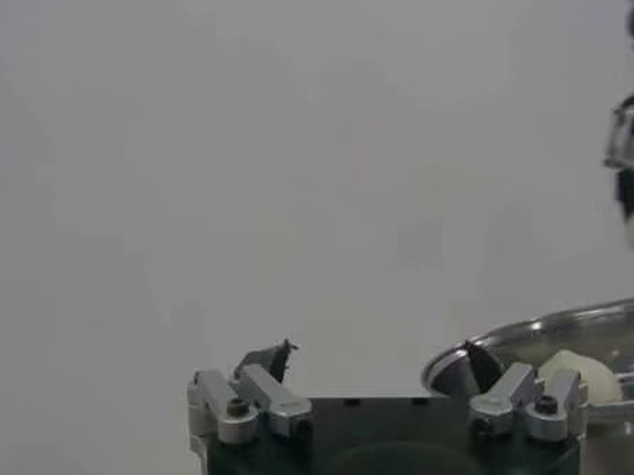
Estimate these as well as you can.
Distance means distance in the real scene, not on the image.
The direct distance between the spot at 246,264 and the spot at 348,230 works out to 14.9 cm.
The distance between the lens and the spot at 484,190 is 65.7 cm.
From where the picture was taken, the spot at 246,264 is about 65.4 cm away.
